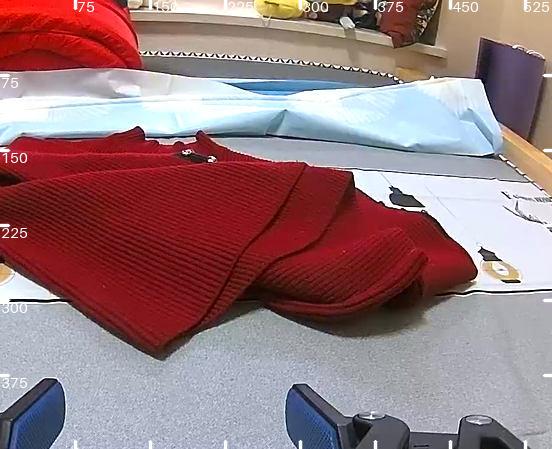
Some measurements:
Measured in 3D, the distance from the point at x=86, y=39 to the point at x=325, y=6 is 926 mm.
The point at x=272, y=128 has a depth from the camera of 873 mm.
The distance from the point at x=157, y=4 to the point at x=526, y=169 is 1121 mm.
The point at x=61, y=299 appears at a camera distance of 423 mm.
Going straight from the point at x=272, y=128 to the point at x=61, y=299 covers 548 mm.
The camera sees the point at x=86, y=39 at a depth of 861 mm.
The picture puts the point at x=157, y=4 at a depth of 1363 mm.
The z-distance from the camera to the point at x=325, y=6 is 1520 mm.
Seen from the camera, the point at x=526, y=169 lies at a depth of 924 mm.
